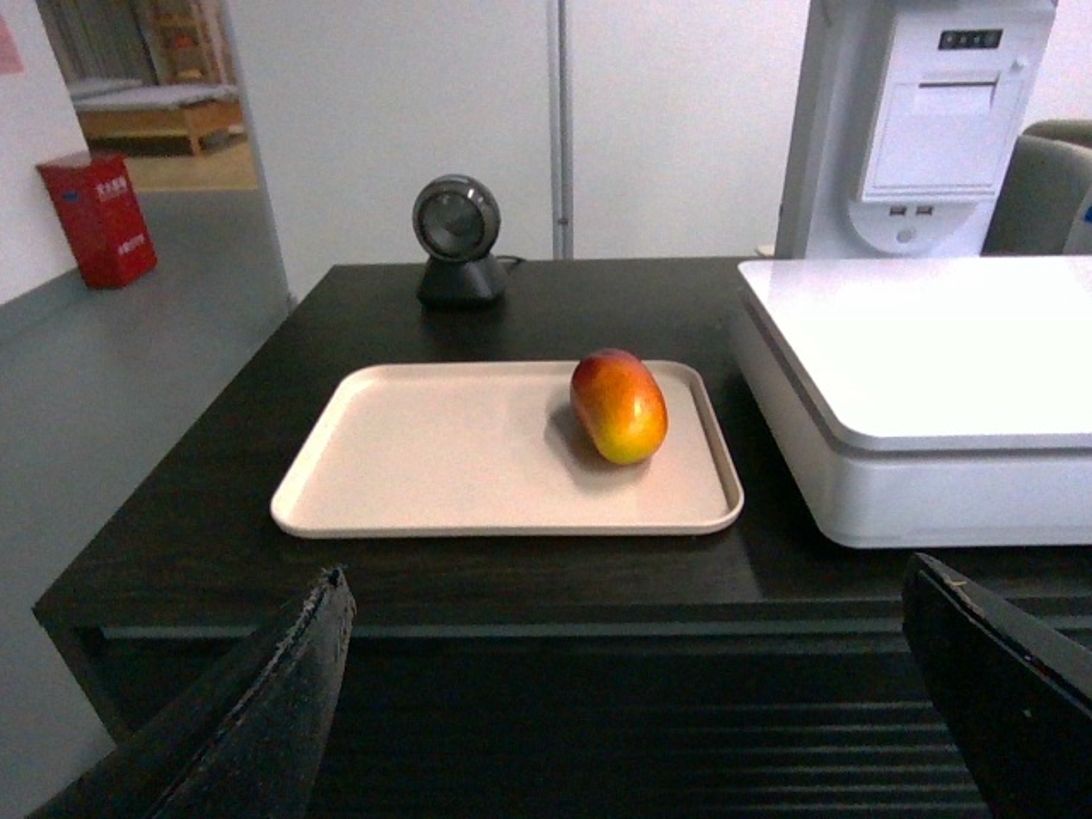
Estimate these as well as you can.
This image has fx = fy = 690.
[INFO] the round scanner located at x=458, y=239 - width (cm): 8
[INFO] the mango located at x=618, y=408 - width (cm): 6
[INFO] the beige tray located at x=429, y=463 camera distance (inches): 19
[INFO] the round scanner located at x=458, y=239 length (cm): 14
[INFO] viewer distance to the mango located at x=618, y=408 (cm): 46
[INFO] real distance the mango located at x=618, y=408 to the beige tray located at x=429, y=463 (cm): 14
